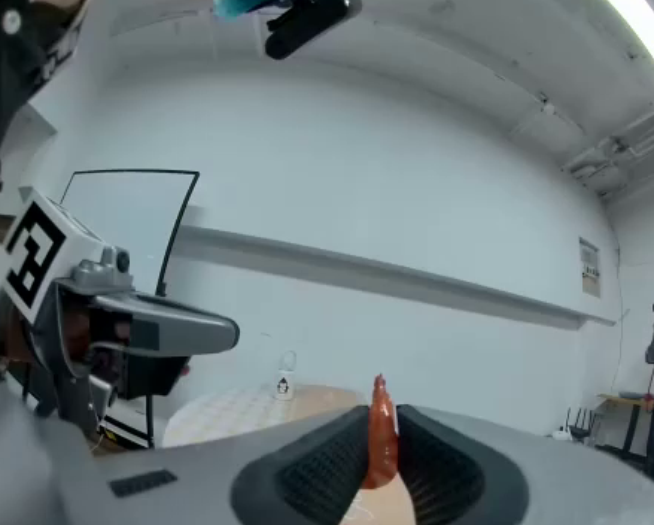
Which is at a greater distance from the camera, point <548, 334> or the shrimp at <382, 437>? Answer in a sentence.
As for point <548, 334> and the shrimp at <382, 437>, the farther away is point <548, 334>.

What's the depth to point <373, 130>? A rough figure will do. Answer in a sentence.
The distance between the lens and point <373, 130> is 144cm.

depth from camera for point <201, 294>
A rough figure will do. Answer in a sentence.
In this image, the depth of point <201, 294> is roughly 134cm.

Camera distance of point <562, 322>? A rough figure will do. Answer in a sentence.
The distance between the lens and point <562, 322> is 117cm.

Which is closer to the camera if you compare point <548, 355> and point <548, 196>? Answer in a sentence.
Of the two, point <548, 355> and point <548, 196>, the one nearest the camera is point <548, 355>.

